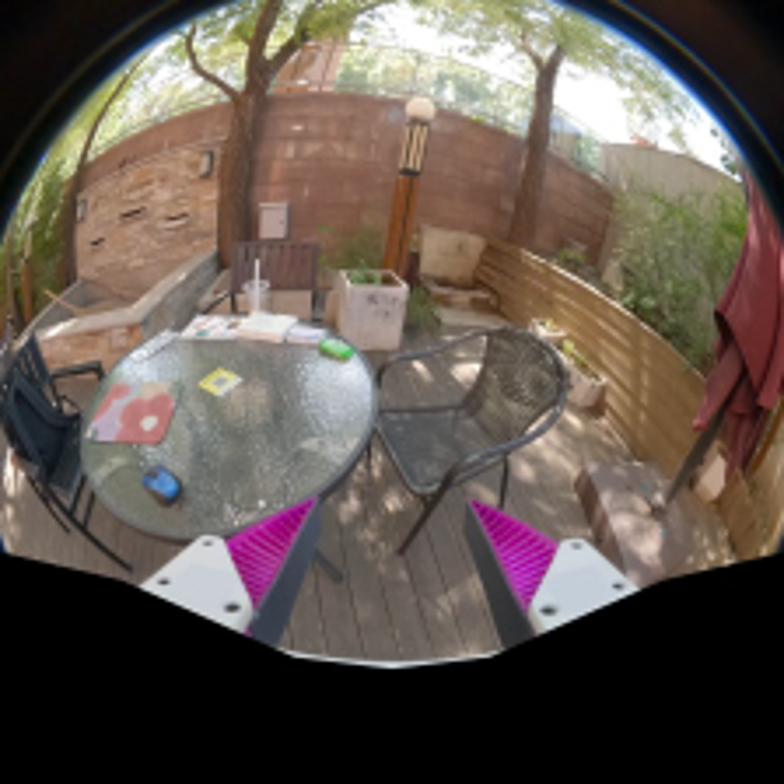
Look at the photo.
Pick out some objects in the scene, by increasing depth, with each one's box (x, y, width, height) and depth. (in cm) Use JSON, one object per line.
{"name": "blue computer mouse", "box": [144, 466, 38, 38], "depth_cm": 36.8}
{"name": "yellow sticky note", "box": [200, 368, 42, 28], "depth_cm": 64.2}
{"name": "green object", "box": [318, 340, 36, 20], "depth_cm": 78.9}
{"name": "clear plastic cup", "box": [242, 280, 28, 35], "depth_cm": 85.2}
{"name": "black metal chair", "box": [374, 326, 196, 227], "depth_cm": 103.6}
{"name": "black metal chair", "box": [203, 242, 119, 73], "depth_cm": 141.1}
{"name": "white planter", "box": [336, 270, 74, 80], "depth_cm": 209.5}
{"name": "white planter", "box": [564, 357, 42, 53], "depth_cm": 210.2}
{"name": "lamp post", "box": [385, 98, 49, 182], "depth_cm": 219.7}
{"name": "white planter", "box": [528, 318, 39, 28], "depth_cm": 248.9}
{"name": "stone block", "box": [420, 224, 66, 66], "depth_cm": 355.3}

